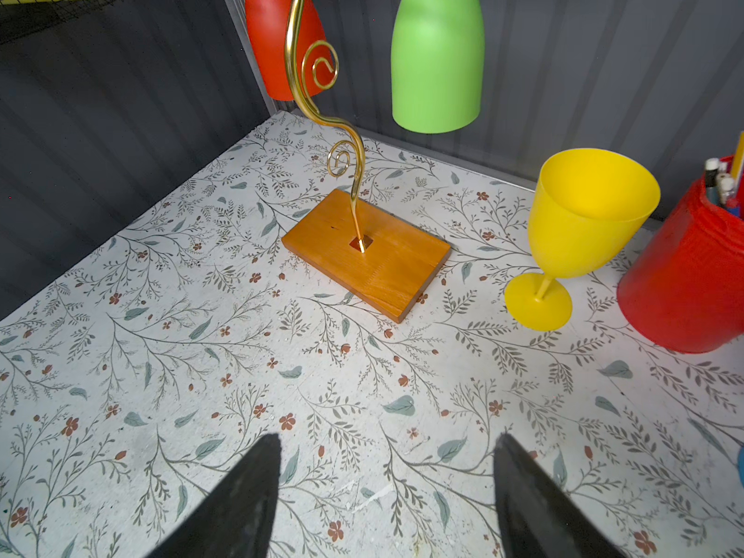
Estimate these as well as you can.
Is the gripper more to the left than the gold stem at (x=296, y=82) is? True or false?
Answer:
False
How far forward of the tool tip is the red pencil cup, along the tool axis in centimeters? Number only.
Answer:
16.1
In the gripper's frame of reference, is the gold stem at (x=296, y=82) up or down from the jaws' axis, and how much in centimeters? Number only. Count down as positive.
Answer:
-10.2
